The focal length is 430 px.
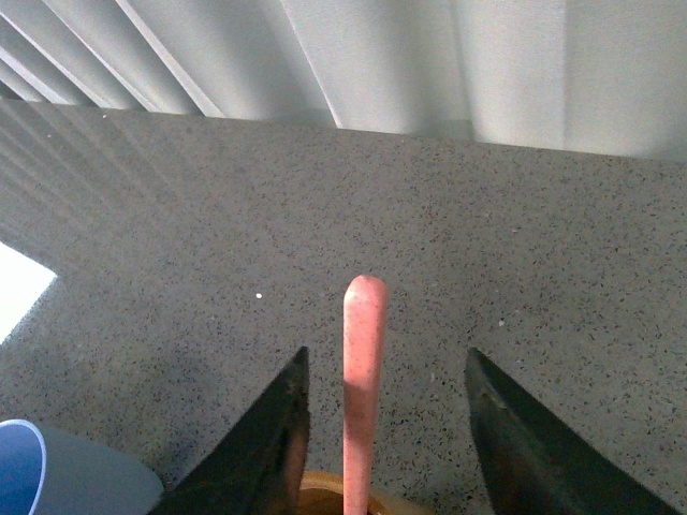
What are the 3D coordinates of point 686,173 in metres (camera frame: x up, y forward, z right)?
(0.061, 0.287, 0.232)

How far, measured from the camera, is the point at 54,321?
1.411 ft

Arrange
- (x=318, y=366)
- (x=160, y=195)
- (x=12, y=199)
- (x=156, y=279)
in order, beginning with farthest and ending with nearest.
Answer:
(x=12, y=199) > (x=160, y=195) > (x=156, y=279) > (x=318, y=366)

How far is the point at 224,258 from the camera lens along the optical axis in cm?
39.5

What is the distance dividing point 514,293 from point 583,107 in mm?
138

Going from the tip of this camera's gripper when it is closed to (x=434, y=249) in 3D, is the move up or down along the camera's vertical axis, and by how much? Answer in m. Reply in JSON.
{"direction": "up", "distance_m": 0.033}

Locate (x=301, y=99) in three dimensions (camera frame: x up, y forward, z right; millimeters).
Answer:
(185, 481, -48)

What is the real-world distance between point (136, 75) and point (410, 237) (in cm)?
42.1

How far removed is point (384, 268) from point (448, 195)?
0.08 meters

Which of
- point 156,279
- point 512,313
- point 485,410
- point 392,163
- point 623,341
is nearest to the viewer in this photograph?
point 485,410

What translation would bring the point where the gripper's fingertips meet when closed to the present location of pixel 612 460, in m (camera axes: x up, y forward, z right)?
(-0.081, 0.120, 0.132)

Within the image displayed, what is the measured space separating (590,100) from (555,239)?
0.317 ft

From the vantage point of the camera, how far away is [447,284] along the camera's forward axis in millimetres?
304

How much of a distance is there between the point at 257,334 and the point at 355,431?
0.802ft

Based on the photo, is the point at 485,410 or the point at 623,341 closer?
the point at 485,410

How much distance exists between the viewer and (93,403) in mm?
356

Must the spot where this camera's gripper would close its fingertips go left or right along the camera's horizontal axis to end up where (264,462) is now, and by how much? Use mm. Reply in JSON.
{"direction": "left", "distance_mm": 20}

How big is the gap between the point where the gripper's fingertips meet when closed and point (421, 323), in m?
0.20

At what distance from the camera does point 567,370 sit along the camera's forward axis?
24.9cm

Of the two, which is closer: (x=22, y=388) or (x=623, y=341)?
(x=623, y=341)

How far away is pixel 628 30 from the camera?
0.793ft

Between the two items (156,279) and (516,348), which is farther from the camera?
(156,279)

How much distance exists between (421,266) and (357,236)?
63 mm

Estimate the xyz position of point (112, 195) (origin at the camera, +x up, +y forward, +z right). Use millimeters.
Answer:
(82, 517, -282)

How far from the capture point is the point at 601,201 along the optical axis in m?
0.30

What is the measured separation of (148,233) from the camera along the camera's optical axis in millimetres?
454

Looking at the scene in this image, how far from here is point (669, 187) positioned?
0.937ft
